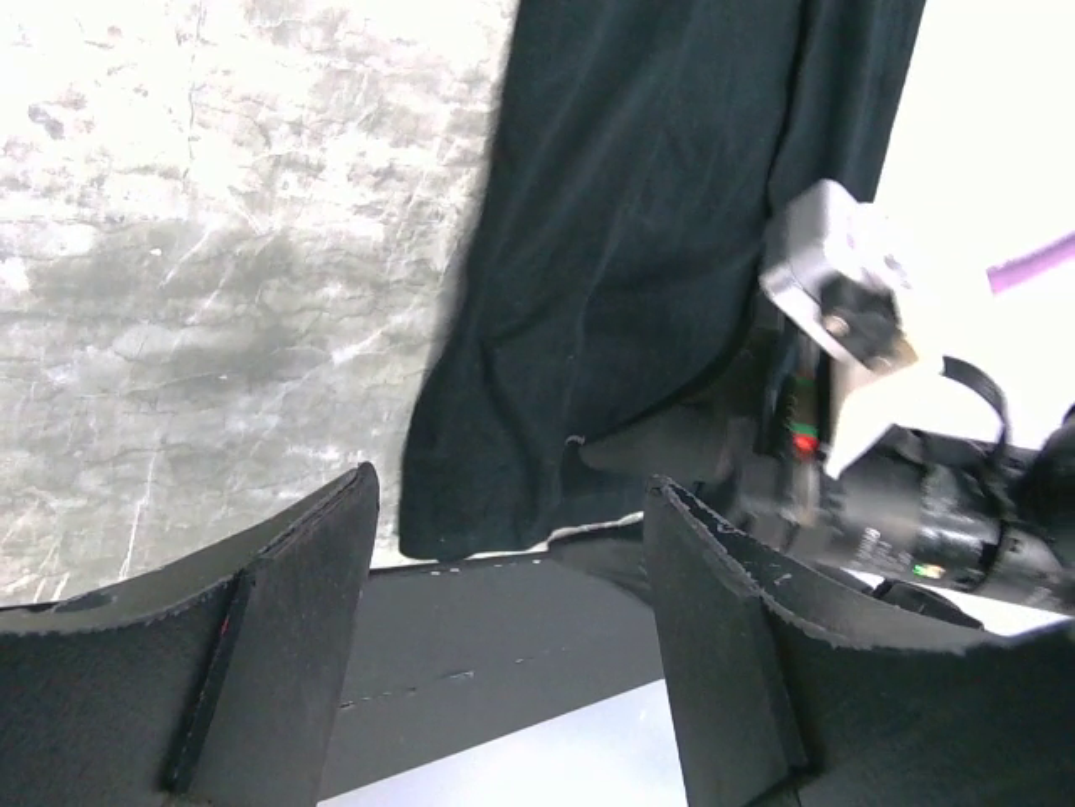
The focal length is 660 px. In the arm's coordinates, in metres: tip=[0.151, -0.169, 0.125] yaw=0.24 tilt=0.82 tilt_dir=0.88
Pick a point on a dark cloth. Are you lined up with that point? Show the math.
Dark cloth: pixel (662, 125)
Going straight down, the gripper lands at: (305, 349)
Gap right in the picture ≈ 0.169 m
Gap up in the picture ≈ 0.072 m
Picture right, in the arm's axes = (cos(yaw), sin(yaw)) = (cos(0.24), sin(0.24)) = (0.971, 0.238)
Picture up, in the arm's axes = (-sin(yaw), cos(yaw)) = (-0.238, 0.971)
Move = gap right * picture right + gap up * picture up = 0.169 * (0.971, 0.238) + 0.072 * (-0.238, 0.971) = (0.147, 0.110) m
New position = tip + move = (0.151, -0.169) + (0.147, 0.110) = (0.298, -0.059) m
Distance to move = sqrt(0.147^2 + 0.110^2) = 0.184 m
Lined up (within 0.02 m)? 0.184 >= 0.02, so no
